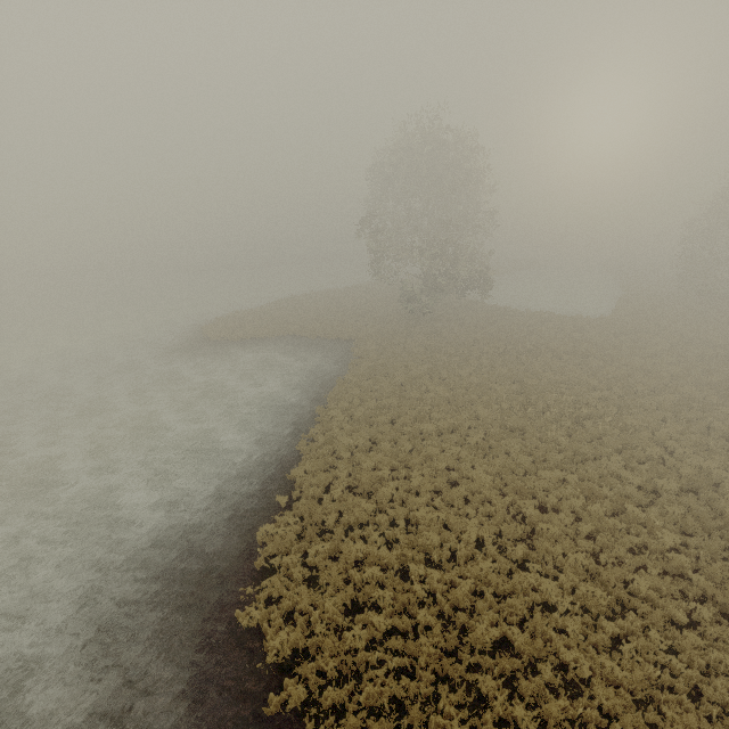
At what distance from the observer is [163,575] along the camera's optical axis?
1180 cm

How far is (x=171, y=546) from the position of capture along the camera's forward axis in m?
12.9

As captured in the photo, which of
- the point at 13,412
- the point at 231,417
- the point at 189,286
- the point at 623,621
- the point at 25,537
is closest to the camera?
the point at 623,621

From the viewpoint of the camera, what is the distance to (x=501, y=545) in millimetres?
12242

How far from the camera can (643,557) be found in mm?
11398

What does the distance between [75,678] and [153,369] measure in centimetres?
2282

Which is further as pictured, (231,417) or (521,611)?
(231,417)

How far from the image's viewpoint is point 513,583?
34.8 ft

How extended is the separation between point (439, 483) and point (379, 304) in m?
31.8

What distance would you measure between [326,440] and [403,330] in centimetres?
1801

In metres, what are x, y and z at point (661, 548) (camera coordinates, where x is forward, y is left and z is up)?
(11.55, -9.41, -5.83)

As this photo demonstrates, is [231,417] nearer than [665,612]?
No

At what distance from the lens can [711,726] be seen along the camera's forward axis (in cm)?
782

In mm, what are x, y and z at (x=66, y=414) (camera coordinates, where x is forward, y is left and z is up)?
(22547, 18425, -3065)

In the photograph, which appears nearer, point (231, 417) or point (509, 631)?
point (509, 631)

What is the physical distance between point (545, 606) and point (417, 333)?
24.9m

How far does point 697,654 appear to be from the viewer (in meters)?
8.59

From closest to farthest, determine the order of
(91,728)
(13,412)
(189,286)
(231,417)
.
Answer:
(91,728), (231,417), (13,412), (189,286)

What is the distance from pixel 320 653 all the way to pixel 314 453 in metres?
8.51
